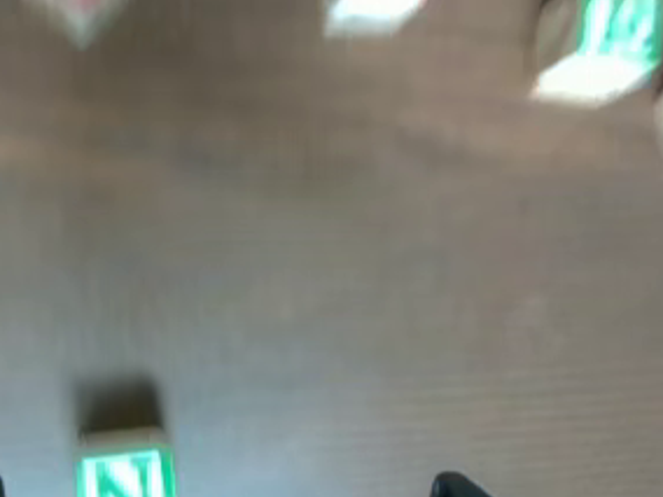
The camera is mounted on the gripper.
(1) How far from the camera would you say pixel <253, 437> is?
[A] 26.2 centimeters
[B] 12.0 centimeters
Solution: A
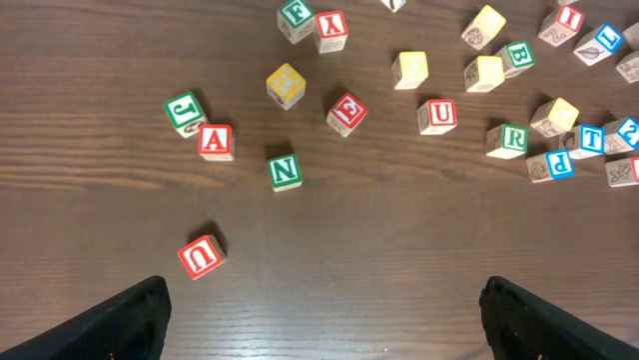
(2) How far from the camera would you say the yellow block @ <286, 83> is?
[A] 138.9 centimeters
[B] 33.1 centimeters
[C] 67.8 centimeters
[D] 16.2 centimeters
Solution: B
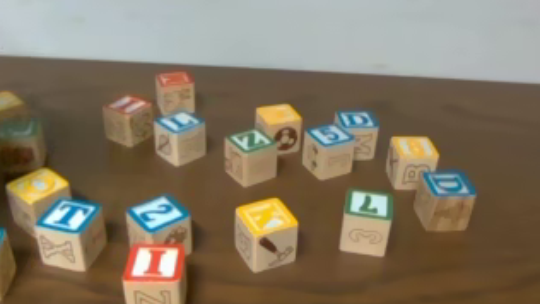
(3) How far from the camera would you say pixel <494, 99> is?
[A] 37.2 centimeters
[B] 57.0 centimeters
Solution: B
